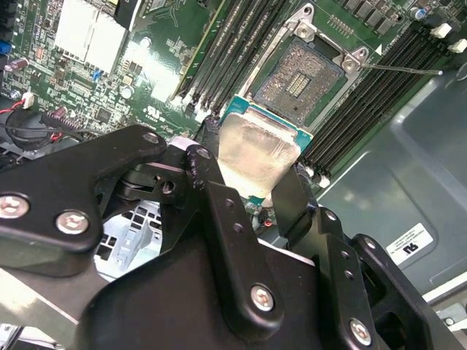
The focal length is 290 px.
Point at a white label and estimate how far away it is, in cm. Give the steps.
Location: (417, 237)
Endpoints: (402, 235), (416, 253)
Size in the image = sqrt((416 - 402)^2 + (253 - 235)^2) = 23 px
Physical size ≈ 1.4 cm
Depth = focal length * physical size / size in the image = 290 * 1.4 / 23 = 17.7 cm
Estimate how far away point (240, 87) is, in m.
0.24
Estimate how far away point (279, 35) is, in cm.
21.8
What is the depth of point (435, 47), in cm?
21.8
